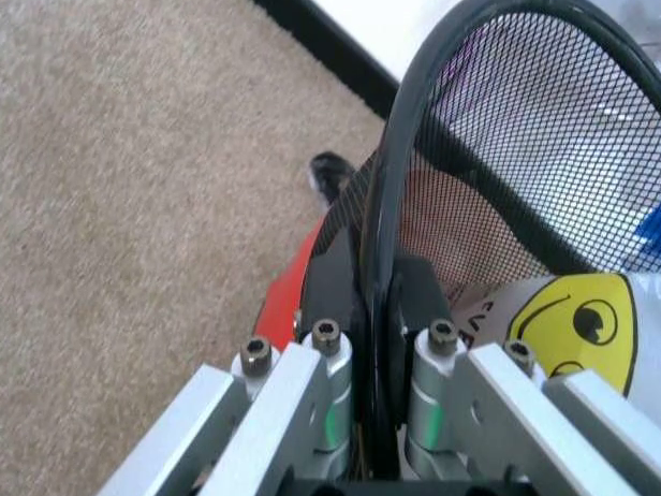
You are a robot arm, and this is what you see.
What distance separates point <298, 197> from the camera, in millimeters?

Depth: 403 millimeters.

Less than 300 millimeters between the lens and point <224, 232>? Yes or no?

no

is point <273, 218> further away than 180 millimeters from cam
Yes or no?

yes

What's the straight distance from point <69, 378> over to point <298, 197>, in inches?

Approximately 9.7 inches.

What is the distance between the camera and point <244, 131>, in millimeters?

The camera is 397 millimeters from point <244, 131>.

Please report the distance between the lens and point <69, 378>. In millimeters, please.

Roughly 269 millimeters.

